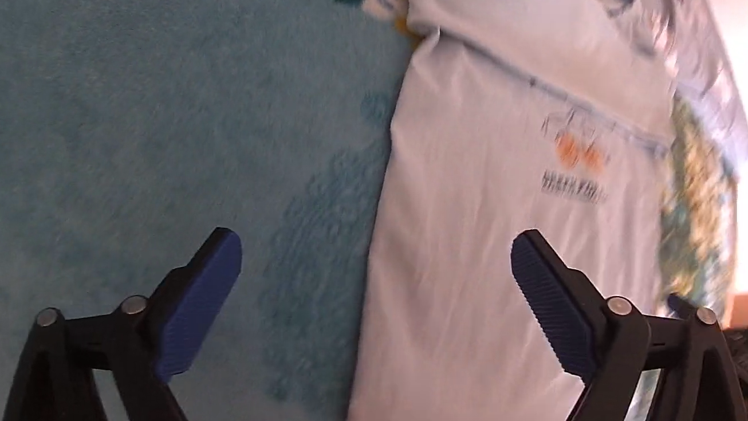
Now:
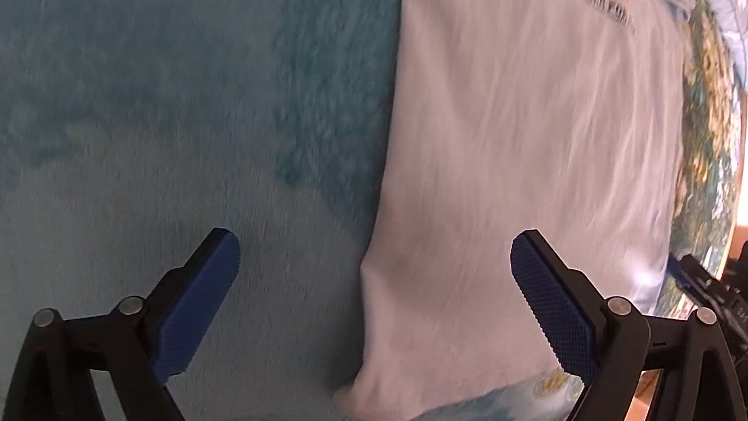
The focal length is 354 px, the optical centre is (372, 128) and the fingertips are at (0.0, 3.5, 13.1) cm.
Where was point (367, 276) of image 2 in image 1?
out of view
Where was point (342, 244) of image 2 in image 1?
out of view
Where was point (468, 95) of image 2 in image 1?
[426, 324]
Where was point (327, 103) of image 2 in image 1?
[305, 345]
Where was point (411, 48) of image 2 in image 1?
[375, 299]
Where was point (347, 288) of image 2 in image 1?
out of view
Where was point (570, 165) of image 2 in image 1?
[524, 352]
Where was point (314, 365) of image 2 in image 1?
out of view
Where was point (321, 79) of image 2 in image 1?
[300, 328]
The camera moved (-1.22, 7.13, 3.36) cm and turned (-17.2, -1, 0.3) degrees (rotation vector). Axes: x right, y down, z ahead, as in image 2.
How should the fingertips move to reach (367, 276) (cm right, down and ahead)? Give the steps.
Same point in image 1: out of view, so can't triangulate
Depth by eye ~ 15.7 cm
Right of the camera ~ -0.2 cm
Down from the camera ~ 7.0 cm
Offset = (right, down, depth) - fingertips = (-0.2, 7.0, 15.7) - (0.0, 3.5, 13.1) = (-0.2, 3.5, 2.6) cm
Between the fingers? no
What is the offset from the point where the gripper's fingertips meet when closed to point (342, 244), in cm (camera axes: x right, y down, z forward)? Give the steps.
Same point in image 1: out of view, so can't triangulate
Depth by eye ~ 15.4 cm
Right of the camera ~ -1.4 cm
Down from the camera ~ 5.3 cm
Offset = (right, down, depth) - fingertips = (-1.4, 5.3, 15.4) - (0.0, 3.5, 13.1) = (-1.4, 1.8, 2.3) cm
Between the fingers? no
